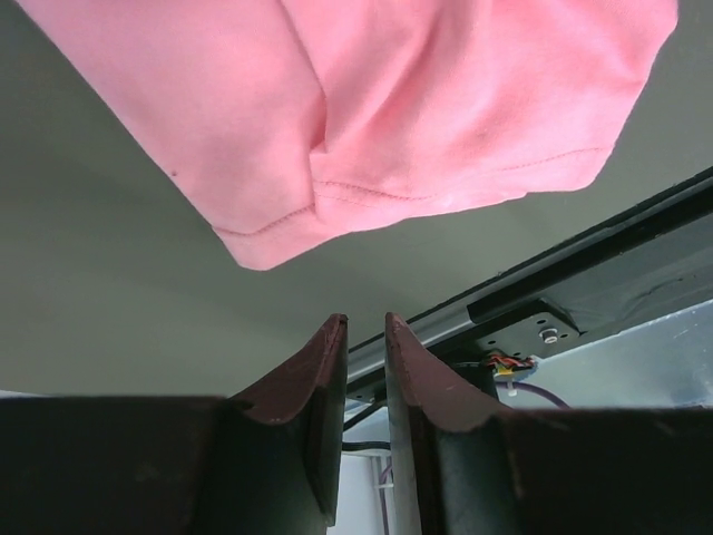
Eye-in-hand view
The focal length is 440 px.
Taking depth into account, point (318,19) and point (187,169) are 7.6 centimetres apart.
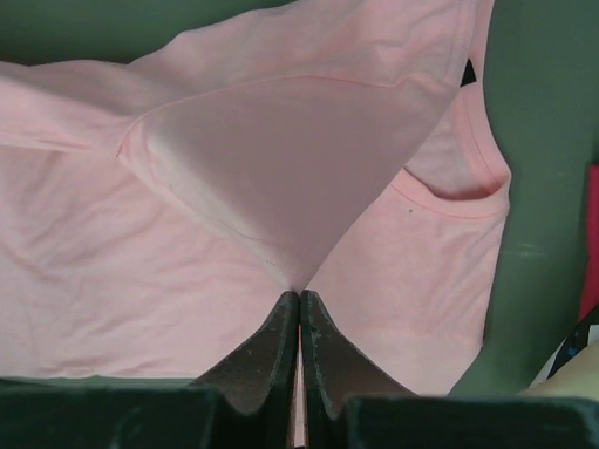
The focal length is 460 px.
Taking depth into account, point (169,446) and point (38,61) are 46.6 centimetres apart.
